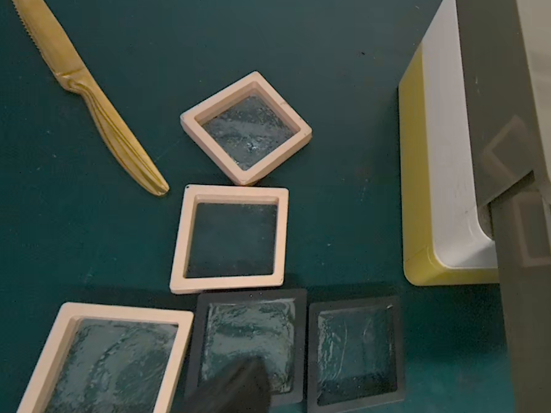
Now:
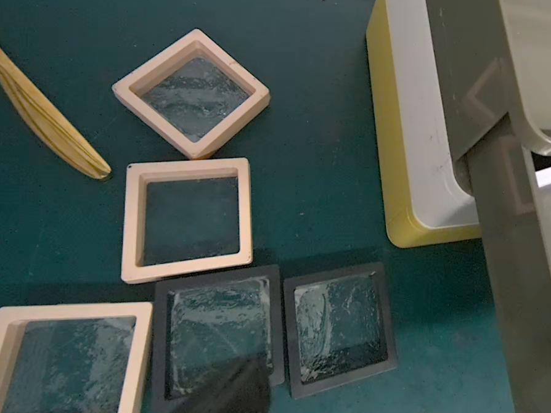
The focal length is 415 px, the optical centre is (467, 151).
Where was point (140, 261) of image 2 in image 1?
[186, 273]
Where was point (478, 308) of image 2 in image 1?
[483, 351]
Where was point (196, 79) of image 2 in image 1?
[250, 115]
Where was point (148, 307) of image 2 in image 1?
[189, 316]
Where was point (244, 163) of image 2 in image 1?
[285, 193]
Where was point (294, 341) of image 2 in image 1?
[314, 363]
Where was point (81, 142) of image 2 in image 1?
[147, 161]
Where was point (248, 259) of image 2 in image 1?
[279, 281]
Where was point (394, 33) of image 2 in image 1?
[428, 91]
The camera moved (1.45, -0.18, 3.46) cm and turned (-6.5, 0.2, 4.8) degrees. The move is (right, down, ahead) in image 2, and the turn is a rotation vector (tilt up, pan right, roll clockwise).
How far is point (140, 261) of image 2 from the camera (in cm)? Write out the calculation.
Match in image 1: (186, 273)
Lens distortion: small, but non-square pixels can throw off triangulation
Depth ≈ 25.9 cm
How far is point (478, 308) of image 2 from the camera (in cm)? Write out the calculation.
Match in image 1: (483, 351)
Lens distortion: small, but non-square pixels can throw off triangulation
Depth ≈ 33.7 cm
